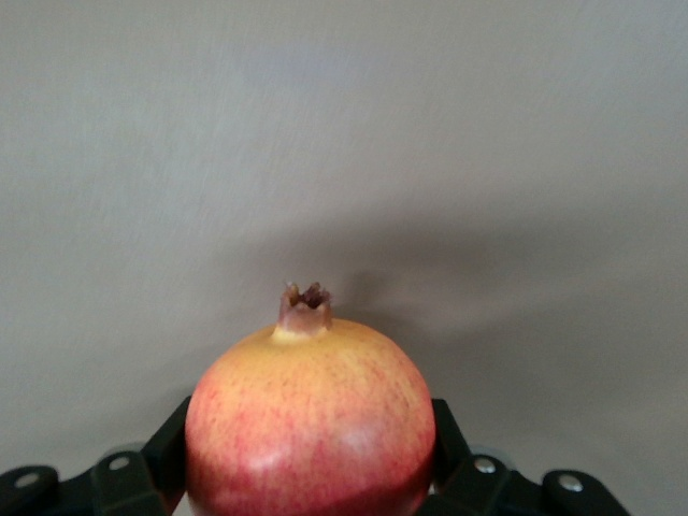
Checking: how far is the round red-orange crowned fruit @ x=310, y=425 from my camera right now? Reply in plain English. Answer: That's 0.106 m.
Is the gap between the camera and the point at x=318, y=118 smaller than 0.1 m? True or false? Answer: False.
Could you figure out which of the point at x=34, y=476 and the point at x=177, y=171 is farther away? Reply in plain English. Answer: The point at x=177, y=171, by depth.
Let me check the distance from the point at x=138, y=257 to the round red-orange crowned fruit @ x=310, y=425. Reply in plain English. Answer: The distance is about 0.105 m.
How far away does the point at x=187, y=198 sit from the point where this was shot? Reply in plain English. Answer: 0.164 m from the camera.
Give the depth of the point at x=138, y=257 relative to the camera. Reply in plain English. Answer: About 0.167 m from the camera.
